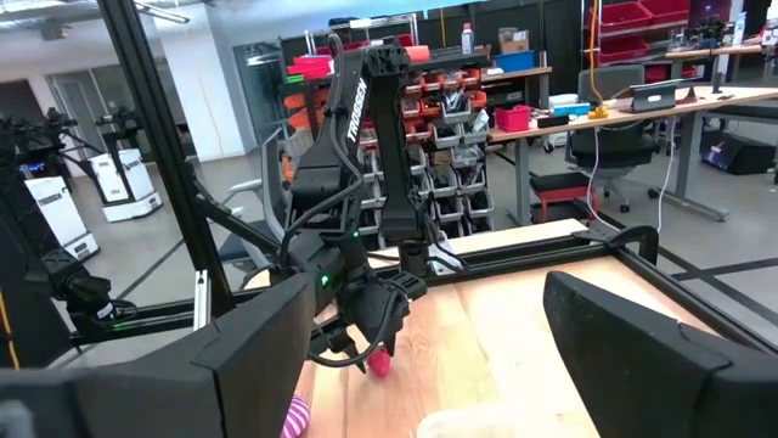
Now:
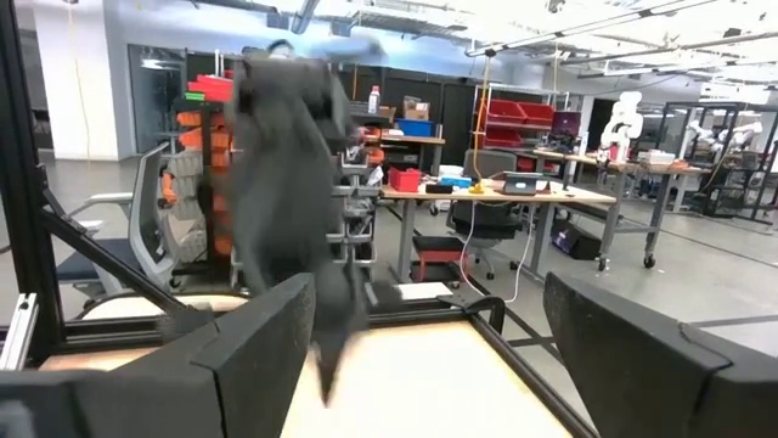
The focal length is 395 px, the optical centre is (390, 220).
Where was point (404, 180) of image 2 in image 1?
[512, 119]
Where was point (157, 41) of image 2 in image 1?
[255, 38]
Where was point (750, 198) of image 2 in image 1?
out of view
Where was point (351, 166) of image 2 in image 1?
[454, 114]
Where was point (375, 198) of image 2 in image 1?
[483, 145]
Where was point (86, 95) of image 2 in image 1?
[211, 102]
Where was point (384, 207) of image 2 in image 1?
[493, 153]
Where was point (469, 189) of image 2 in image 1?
[589, 115]
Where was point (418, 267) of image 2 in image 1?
[540, 209]
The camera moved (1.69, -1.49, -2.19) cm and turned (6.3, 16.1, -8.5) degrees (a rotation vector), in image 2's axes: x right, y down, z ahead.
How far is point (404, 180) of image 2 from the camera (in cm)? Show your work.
Same point in image 1: (512, 119)
Lens distortion: small
Corrected for the turn = (512, 119) rotated by (-6.3, -16.1, 8.5) degrees = (406, 178)
Disparity in x = 406 - 404 = 2 px, too small to triangulate
Depth ≈ 244.1 cm
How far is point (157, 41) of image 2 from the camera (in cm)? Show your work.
Same point in image 1: (255, 38)
Lens distortion: small
Corrected for the turn = (255, 38) rotated by (-6.3, -16.1, 8.5) degrees = (155, 40)
Disparity in x = 155 - 157 = -2 px, too small to triangulate
Depth ≈ 496.9 cm
